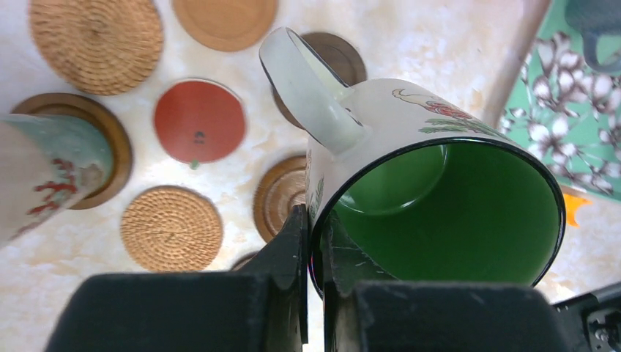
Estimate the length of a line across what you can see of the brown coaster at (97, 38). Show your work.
Actual span ≈ 10.4 cm
Edges: (37, 47), (162, 47)
Span in pixels = 162 - 37 = 125 px
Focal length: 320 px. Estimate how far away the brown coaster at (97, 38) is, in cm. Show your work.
Depth = focal length * actual span / span in pixels = 320 * 10.4 / 125 = 26.6 cm
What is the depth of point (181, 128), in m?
0.300
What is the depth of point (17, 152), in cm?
18.9
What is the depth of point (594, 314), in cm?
39.0
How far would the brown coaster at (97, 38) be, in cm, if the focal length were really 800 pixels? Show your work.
Depth = focal length * actual span / span in pixels = 800 * 10.4 / 125 = 66.6 cm
